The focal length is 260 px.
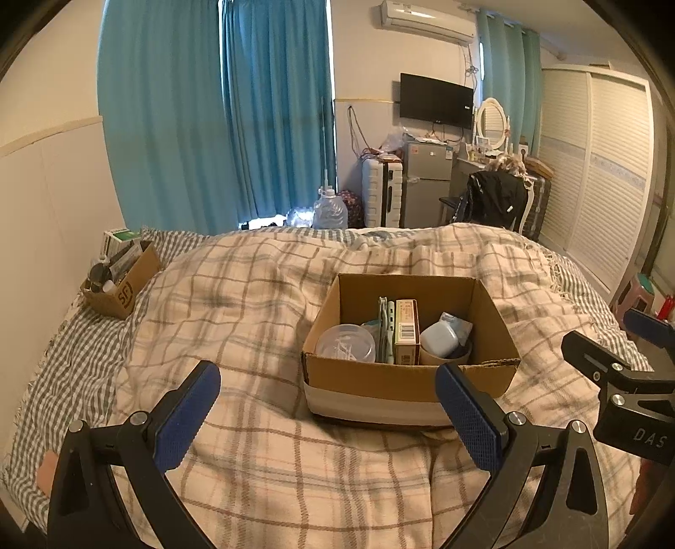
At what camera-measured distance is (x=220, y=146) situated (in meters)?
1.719

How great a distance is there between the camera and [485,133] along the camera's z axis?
70.94 inches

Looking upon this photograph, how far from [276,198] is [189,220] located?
114.6cm

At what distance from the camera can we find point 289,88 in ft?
5.662

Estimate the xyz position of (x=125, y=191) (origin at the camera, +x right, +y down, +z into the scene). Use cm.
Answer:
(-79.4, -38.2, 74.0)

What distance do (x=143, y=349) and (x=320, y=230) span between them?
458 mm

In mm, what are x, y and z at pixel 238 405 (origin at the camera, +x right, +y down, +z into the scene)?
(-89, 117, 232)

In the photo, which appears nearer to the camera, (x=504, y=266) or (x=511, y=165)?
(x=504, y=266)

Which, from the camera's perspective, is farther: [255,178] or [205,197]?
[255,178]

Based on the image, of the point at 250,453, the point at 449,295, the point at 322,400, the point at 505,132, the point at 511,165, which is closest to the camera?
the point at 250,453

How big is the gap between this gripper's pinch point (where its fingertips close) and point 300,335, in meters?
0.232

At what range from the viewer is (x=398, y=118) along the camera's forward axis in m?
1.869

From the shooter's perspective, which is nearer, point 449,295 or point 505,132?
point 449,295

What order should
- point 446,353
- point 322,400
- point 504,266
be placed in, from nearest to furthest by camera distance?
1. point 322,400
2. point 446,353
3. point 504,266

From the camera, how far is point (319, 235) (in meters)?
0.560

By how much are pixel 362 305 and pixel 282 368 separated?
0.160 meters

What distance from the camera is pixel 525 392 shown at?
0.220 metres

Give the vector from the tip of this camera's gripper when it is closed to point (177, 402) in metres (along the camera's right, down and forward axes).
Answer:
(-0.050, 0.003, -0.060)

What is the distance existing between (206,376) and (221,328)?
28.0 centimetres

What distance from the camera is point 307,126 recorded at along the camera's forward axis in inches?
77.69

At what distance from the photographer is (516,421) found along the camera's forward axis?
0.058 m

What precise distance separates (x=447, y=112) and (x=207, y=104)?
1.998 meters

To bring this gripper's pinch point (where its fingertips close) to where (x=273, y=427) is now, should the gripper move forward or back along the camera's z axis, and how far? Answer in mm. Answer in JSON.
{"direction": "forward", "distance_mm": 86}

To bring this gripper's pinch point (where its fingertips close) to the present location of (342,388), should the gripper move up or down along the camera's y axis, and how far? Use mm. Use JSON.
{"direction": "down", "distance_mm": 60}

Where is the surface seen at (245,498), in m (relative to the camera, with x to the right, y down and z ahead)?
(-0.065, 0.166, 0.148)

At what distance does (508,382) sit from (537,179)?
8.603 ft

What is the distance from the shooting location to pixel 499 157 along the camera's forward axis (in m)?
1.204
